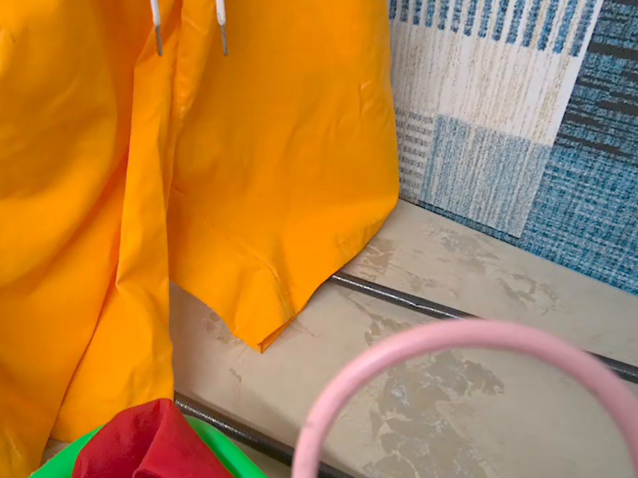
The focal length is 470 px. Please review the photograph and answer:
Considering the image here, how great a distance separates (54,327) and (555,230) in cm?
51.1

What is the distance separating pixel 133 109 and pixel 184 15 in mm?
70

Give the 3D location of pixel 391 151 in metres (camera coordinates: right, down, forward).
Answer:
(0.076, -0.085, 0.511)

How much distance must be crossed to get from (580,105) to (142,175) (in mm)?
412

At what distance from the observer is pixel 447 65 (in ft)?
1.743

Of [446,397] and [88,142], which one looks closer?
[88,142]

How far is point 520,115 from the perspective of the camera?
20.12 inches

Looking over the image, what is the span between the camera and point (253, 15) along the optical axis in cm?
37.1

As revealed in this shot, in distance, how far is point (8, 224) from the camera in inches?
11.98

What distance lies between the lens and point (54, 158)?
0.307 meters

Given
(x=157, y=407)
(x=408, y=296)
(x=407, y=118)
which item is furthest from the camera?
(x=407, y=118)

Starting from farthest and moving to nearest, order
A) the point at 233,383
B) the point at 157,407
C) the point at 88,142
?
the point at 233,383 > the point at 88,142 > the point at 157,407

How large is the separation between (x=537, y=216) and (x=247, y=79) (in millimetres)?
356

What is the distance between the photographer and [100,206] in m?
0.352

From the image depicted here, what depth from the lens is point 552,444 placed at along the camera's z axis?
1.206ft

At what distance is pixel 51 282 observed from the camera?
347 millimetres

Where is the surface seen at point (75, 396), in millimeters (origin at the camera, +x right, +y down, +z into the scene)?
(-199, 121, 373)

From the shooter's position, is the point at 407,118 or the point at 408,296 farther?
the point at 407,118

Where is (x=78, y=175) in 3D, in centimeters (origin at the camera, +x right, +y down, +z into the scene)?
(-16.8, -4.1, 32.7)

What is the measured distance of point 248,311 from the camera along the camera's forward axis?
43.8cm

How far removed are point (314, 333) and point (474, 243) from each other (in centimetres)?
22.5

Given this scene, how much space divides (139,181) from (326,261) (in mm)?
213

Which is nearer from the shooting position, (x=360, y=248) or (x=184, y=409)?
(x=184, y=409)
